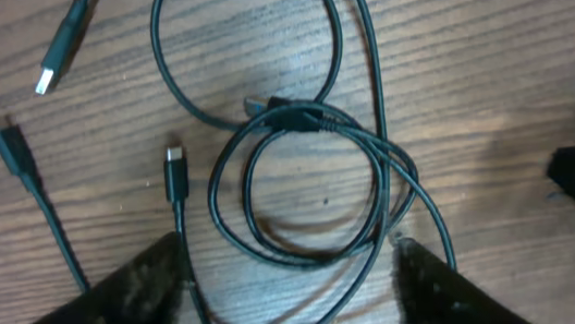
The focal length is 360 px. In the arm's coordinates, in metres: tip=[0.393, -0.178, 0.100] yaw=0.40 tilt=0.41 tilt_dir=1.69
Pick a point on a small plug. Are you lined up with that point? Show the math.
Small plug: pixel (58, 56)
Going straight down, the gripper lands at: (270, 176)
Gap right in the image ≈ -0.104 m
Gap up in the image ≈ 0.062 m
Image right, in the arm's axes = (cos(yaw), sin(yaw)) = (cos(0.40), sin(0.40)) = (0.921, 0.389)
Image up, in the arm's axes = (-sin(yaw), cos(yaw)) = (-0.389, 0.921)
Move = gap right × image right + gap up × image up = -0.104 × (0.921, 0.389) + 0.062 × (-0.389, 0.921) = (-0.120, 0.017) m
New position = tip + move = (0.393, -0.178) + (-0.120, 0.017) = (0.273, -0.161) m
Distance to move = √((-0.120)² + 0.017²) = 0.121 m
Lined up (within 0.02 m)? 0.121 ≥ 0.02, so no
